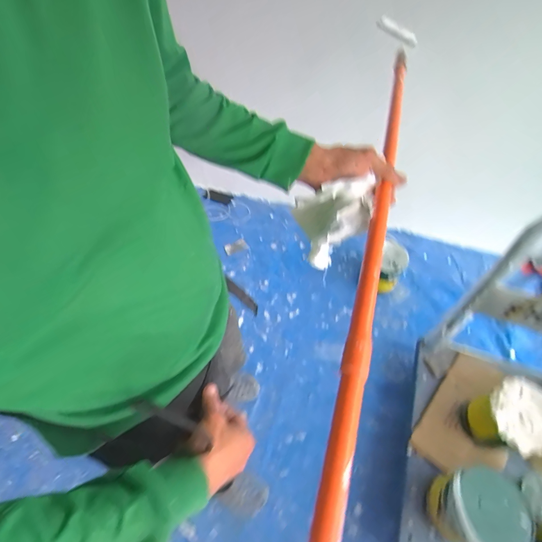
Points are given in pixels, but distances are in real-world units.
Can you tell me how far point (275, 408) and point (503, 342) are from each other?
990mm

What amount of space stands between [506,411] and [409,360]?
17.12 inches

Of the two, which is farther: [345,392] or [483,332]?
[483,332]

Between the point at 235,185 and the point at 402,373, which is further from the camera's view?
the point at 235,185

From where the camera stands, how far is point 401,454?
3.668 ft

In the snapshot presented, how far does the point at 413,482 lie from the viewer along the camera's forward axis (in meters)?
0.981

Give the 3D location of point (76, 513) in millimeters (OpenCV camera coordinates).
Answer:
(-155, 193, 259)

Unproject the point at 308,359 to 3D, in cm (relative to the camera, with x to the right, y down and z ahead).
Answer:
(15.5, 36.0, 132.8)

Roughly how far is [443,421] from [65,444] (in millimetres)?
1153

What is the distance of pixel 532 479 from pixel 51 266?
4.008 feet

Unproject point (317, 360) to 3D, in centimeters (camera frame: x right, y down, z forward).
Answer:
(18.6, 36.3, 131.5)

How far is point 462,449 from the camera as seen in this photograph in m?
1.029

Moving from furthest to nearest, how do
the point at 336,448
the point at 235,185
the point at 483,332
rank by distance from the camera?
1. the point at 235,185
2. the point at 483,332
3. the point at 336,448

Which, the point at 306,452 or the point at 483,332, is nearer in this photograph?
the point at 306,452

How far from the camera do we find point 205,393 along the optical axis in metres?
0.427

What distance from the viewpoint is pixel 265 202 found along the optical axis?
1825 millimetres

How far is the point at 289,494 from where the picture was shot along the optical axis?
1.075 m

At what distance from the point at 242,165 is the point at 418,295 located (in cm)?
135.9

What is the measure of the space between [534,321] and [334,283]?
30.12 inches

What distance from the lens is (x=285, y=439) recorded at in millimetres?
1192

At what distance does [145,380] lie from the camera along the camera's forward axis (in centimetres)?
35.4

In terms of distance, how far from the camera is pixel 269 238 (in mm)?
1732

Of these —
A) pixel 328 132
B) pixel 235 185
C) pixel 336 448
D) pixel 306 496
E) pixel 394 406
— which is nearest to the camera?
pixel 336 448
